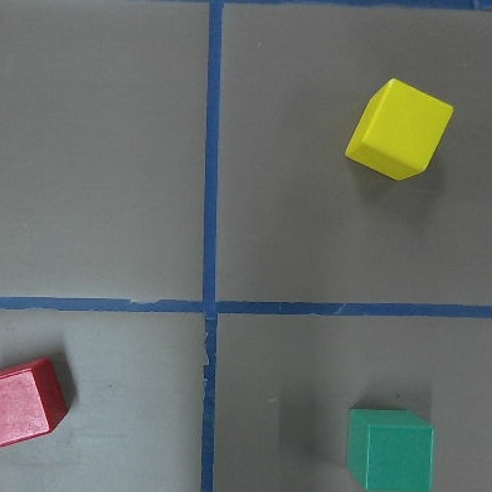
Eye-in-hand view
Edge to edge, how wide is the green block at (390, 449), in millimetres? 63 millimetres
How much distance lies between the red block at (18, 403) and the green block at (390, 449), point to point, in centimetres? 27.0 centimetres
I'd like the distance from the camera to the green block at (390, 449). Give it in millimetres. 422 millimetres
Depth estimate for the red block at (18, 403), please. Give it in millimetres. 416 millimetres
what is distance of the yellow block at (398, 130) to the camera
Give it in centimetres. 40.9 centimetres
